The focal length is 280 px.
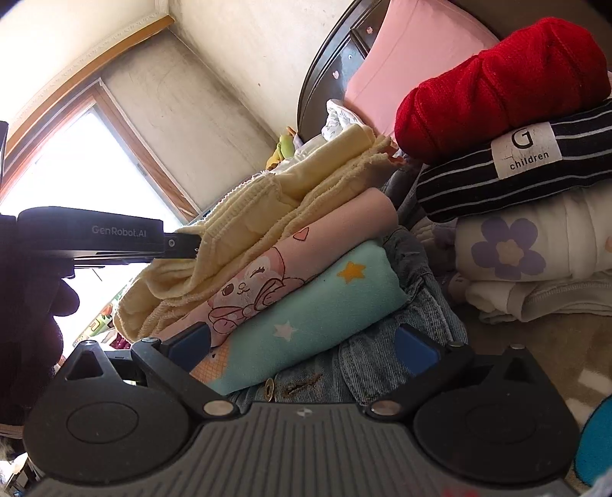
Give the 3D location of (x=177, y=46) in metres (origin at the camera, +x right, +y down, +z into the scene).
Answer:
(-0.962, -1.626, 1.575)

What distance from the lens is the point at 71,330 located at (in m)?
1.442

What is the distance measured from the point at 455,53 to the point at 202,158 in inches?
63.57

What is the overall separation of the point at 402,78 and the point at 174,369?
741 millimetres

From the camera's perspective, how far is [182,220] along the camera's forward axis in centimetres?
170.8

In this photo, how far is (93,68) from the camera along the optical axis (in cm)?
124.4

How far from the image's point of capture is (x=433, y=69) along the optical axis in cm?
47.9

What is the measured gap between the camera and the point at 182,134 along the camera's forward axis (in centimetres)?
163.8

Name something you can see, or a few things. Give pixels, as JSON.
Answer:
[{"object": "teal star-print garment", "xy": [318, 306]}, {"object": "folded pink bunny-print garment", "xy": [267, 275]}]

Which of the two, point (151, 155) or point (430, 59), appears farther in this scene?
point (151, 155)

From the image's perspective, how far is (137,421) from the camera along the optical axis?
0.150 ft

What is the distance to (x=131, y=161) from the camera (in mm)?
1609

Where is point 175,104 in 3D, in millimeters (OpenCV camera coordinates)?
(-875, -1059, 1610)

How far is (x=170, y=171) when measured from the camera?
5.325ft

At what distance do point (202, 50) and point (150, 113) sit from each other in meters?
0.577

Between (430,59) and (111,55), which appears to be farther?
(111,55)

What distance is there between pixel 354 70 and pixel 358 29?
6.03 inches

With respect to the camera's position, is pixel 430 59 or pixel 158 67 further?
pixel 158 67
